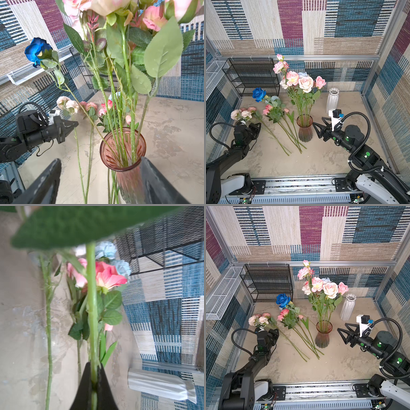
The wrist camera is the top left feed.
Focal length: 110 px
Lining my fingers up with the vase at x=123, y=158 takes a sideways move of five centimetres right.
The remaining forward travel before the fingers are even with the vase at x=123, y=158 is twelve centimetres.
